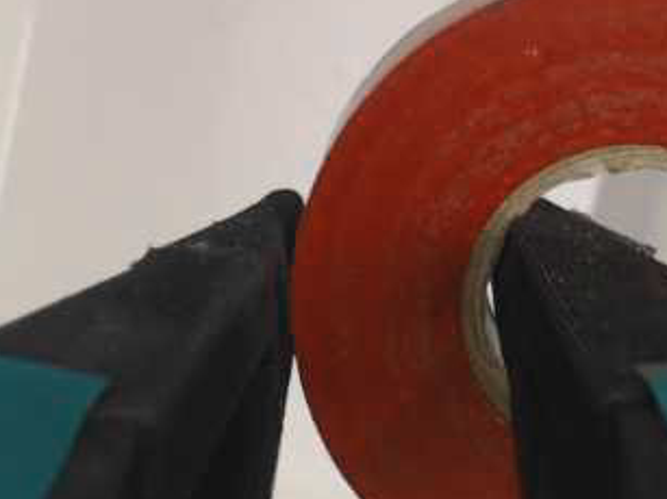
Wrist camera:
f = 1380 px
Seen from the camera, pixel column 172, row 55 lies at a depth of 37 centimetres.
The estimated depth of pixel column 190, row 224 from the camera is 38 centimetres.
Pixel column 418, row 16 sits 37 centimetres from the camera.
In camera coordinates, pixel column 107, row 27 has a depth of 37 centimetres.
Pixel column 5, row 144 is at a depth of 38 centimetres.
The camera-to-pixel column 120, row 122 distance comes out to 38 centimetres.
